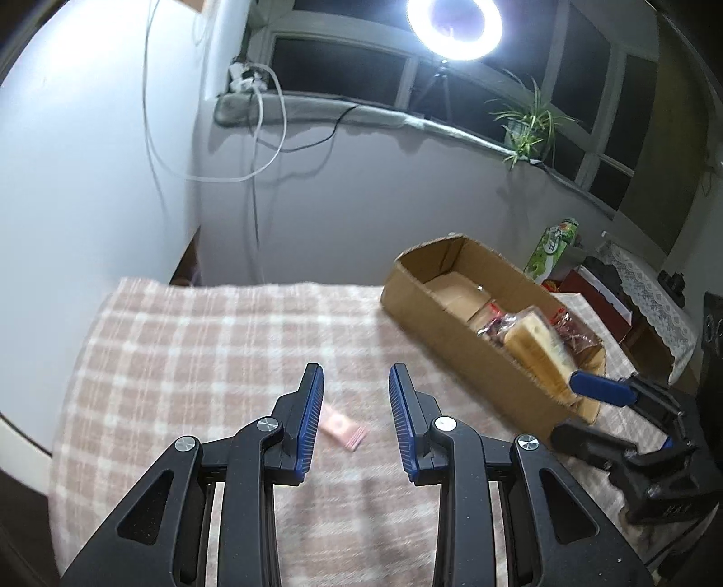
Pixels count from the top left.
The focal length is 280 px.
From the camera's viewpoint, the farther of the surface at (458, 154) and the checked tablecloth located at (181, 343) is the surface at (458, 154).
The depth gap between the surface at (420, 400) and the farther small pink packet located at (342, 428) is 0.102 m.
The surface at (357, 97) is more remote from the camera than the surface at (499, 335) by 0.656 m.
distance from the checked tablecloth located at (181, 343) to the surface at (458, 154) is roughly 0.702 m
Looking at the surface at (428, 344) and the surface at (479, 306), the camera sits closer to the surface at (428, 344).
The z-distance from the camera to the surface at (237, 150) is 0.508 m.
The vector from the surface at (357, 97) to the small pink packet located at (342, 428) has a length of 1.151 m.
